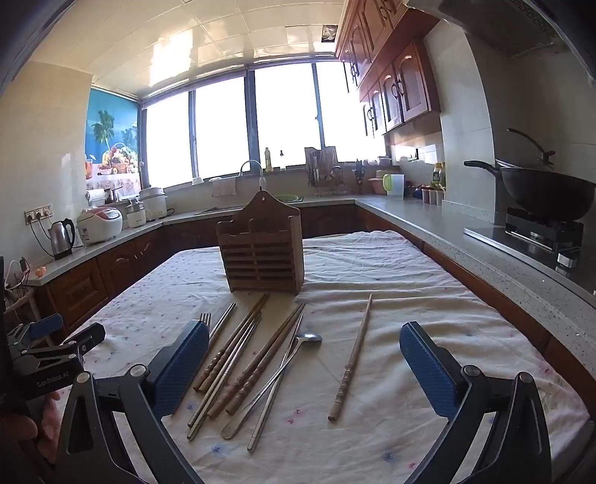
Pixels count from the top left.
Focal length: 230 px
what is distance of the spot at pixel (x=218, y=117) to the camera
193.3 cm
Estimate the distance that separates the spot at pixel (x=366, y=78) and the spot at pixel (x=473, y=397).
177.5 cm
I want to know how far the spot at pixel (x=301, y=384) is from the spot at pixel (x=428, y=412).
13.2 cm
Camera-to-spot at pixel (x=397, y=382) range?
19.2 cm
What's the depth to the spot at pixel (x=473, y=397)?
4.6 cm
